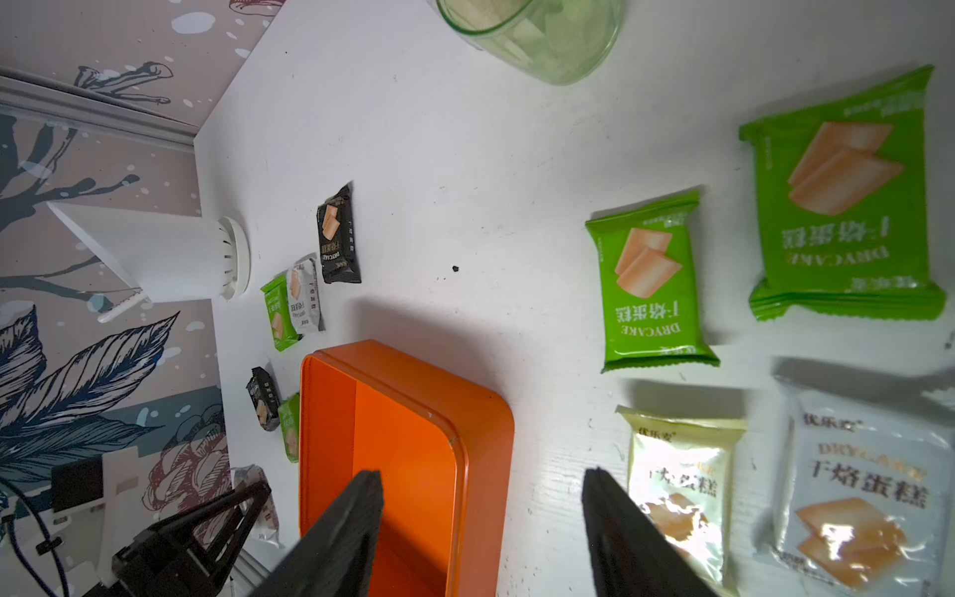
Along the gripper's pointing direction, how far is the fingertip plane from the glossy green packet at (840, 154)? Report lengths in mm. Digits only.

73

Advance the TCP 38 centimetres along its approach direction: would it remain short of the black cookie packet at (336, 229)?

nope

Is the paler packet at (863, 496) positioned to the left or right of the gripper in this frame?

right

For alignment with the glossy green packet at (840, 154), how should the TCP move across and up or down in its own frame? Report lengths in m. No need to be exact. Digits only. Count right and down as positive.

[+0.14, -0.08]

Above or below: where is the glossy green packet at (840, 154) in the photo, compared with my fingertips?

above

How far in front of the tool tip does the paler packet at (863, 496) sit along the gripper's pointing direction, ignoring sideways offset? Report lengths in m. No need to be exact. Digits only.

0.02

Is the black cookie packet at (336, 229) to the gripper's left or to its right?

left

